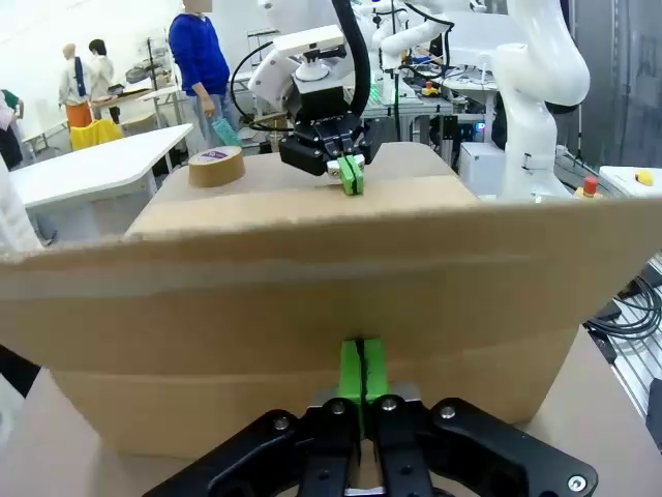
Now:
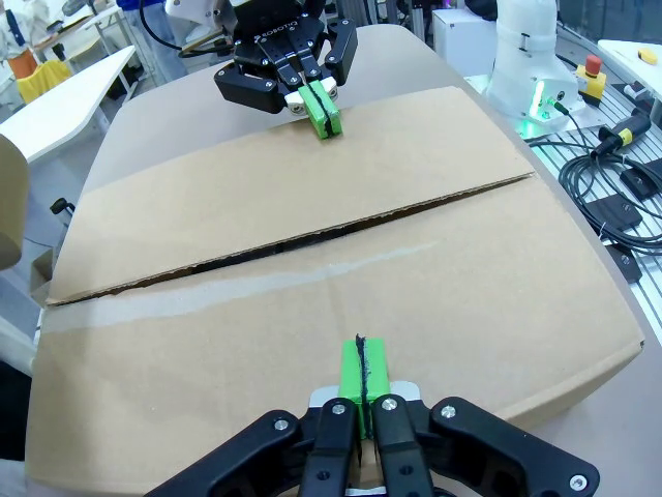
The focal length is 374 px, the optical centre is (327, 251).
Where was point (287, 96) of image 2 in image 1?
[328, 162]
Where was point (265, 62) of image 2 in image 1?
[316, 139]
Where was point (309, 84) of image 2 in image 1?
[345, 156]
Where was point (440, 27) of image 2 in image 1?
[465, 159]
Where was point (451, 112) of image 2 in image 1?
[445, 188]
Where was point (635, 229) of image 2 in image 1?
[613, 320]
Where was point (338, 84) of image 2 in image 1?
[366, 162]
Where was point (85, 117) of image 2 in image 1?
[139, 171]
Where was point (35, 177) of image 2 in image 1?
[65, 224]
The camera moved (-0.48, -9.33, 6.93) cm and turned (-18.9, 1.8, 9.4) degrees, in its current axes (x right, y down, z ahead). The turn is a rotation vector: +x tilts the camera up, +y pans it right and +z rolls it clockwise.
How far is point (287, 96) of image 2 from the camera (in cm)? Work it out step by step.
Same point in image 1: (328, 162)
Lens distortion: too large to triangulate
Depth ≈ 25.7 cm
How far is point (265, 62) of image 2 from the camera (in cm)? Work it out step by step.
Same point in image 1: (316, 139)
Lens distortion: too large to triangulate
Depth ≈ 26.7 cm
